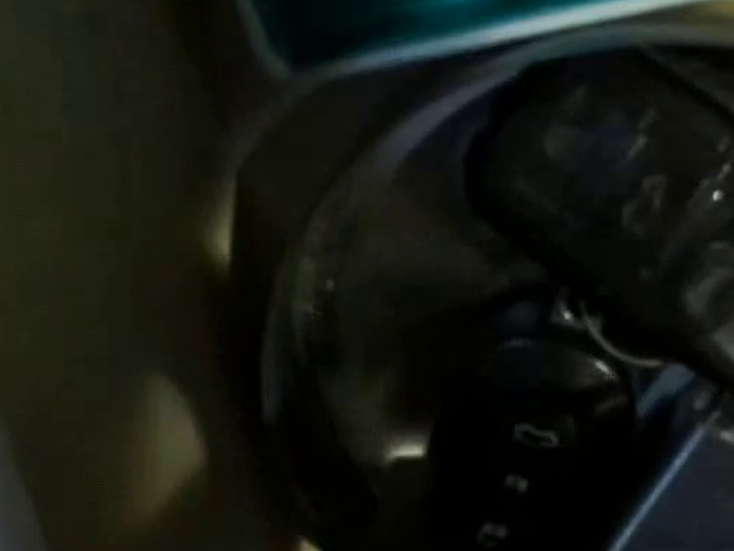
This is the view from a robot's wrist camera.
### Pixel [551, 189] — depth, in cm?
Roughly 15.1 centimeters from the viewpoint.

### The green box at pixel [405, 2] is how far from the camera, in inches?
6.0 inches from the camera.

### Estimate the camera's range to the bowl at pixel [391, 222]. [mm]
169 millimeters.

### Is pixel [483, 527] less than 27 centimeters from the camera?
yes

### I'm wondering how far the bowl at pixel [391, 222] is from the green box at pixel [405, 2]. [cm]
Best guess: 3.5 centimeters.

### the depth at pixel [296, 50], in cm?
Close to 15.1 centimeters.

